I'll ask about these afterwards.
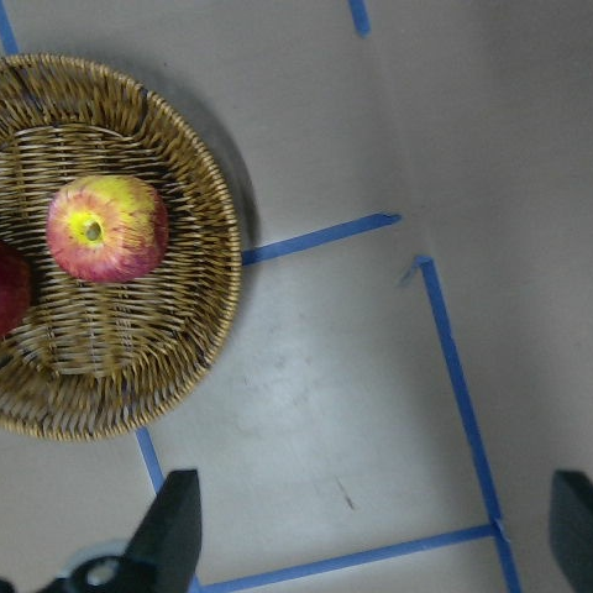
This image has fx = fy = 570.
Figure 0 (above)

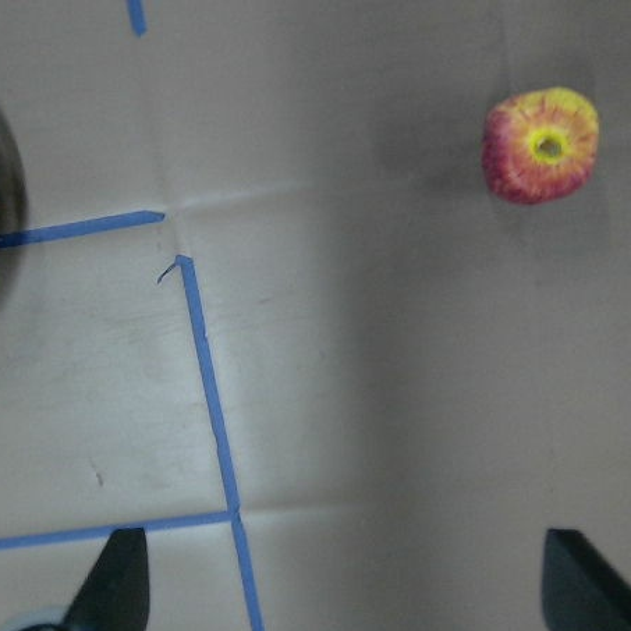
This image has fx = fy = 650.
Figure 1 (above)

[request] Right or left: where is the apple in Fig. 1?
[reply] Right
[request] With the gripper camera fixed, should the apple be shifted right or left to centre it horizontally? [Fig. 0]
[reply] Right
